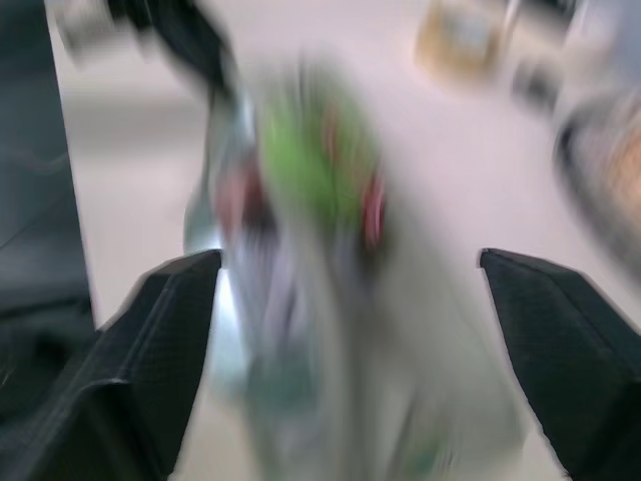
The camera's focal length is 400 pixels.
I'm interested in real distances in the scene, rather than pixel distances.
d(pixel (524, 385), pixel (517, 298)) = 2 centimetres
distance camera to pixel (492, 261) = 10 centimetres
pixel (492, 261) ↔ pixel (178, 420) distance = 8 centimetres
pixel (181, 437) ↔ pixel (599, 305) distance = 8 centimetres
